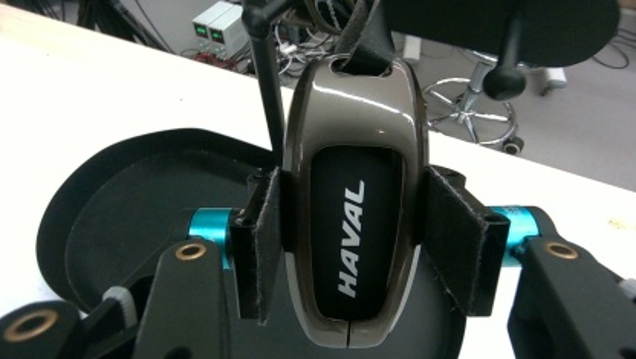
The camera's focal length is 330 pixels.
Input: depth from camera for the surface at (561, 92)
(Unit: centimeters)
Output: 144.5
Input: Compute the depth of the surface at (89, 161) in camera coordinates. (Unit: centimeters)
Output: 26.2
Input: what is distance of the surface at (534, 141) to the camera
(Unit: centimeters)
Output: 126.8
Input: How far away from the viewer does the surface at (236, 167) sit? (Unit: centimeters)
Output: 29.6
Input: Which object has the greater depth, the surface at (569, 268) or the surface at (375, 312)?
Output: surface at (375, 312)
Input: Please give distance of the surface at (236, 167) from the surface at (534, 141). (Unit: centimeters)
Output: 133.4
